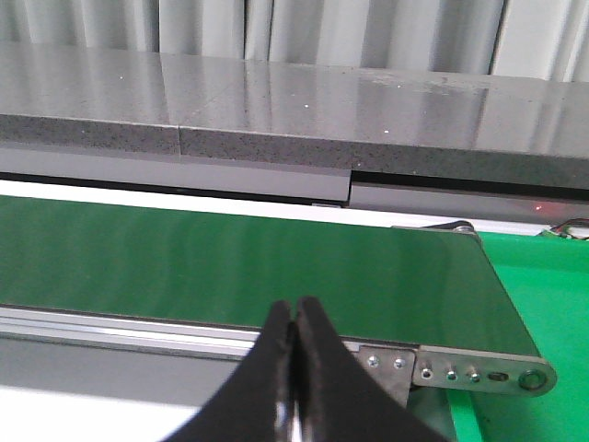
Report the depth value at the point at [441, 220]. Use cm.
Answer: It's about 58.6 centimeters away.
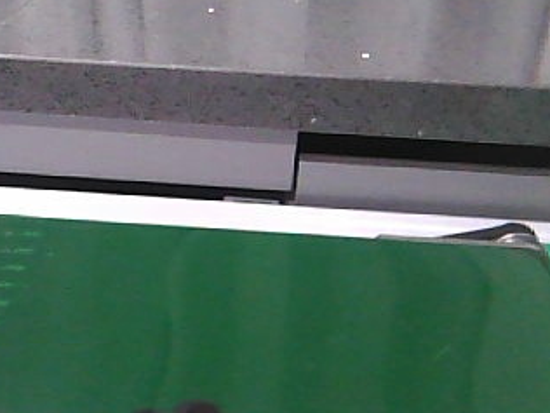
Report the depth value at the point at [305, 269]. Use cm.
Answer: It's about 38.0 centimeters away.
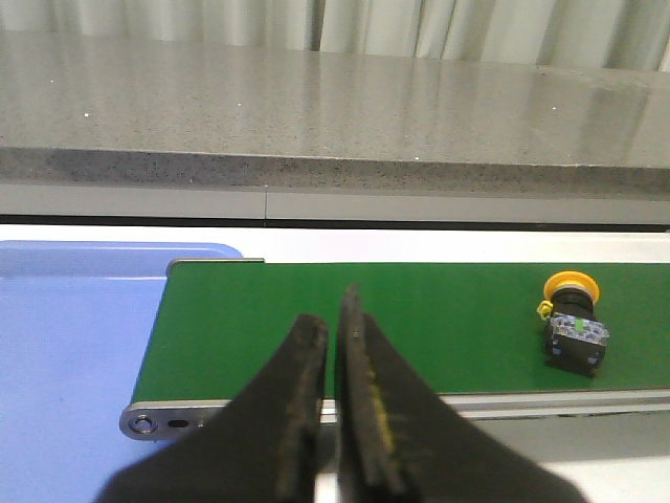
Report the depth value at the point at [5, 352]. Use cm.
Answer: It's about 41.3 centimeters away.
